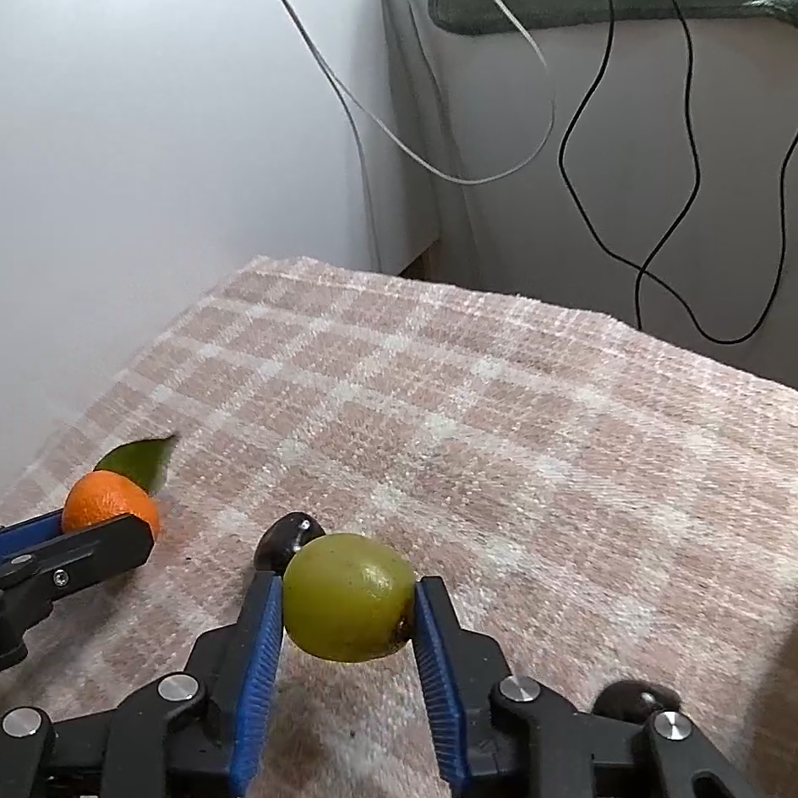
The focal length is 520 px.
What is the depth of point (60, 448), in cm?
26.7
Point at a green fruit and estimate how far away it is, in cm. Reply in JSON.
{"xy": [345, 589], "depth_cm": 11.2}
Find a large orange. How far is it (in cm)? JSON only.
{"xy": [101, 494], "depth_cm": 17.7}
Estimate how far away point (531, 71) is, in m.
0.342
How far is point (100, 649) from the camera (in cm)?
17.3
